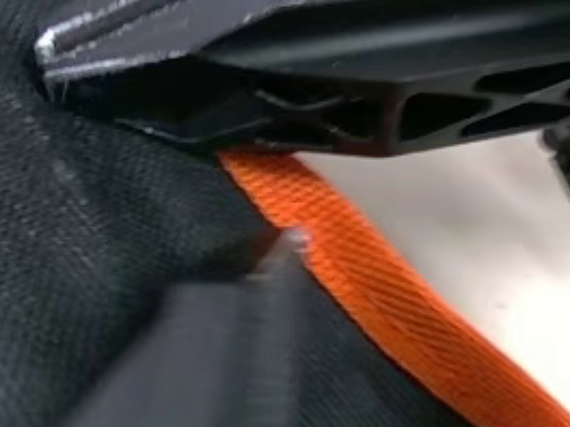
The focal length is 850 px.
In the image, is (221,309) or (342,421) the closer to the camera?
(221,309)

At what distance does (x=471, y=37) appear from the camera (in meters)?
0.097

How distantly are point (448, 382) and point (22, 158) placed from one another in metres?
0.054

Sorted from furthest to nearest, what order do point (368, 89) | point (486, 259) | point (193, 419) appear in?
point (486, 259) → point (368, 89) → point (193, 419)

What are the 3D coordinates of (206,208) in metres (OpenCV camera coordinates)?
(-0.010, -0.001, 0.107)

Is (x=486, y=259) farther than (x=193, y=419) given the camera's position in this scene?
Yes

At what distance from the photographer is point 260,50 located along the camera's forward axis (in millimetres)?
96

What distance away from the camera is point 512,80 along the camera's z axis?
103 mm

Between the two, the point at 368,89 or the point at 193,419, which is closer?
the point at 193,419

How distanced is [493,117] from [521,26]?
0.051ft

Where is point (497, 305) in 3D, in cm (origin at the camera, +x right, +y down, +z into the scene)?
(3.5, 1.5, 14.0)

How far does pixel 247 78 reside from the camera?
100mm

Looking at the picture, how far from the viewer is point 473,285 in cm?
14.0

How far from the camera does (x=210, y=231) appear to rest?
0.349 feet

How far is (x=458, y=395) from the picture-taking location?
10.1cm

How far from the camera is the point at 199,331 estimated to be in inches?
2.64

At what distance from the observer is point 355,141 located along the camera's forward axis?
108mm

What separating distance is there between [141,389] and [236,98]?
1.92 inches

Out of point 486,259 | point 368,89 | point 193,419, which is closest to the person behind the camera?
point 193,419

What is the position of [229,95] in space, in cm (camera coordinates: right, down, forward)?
(-0.6, -1.4, 10.4)

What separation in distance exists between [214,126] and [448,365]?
0.041m

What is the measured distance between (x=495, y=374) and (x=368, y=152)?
0.032 meters
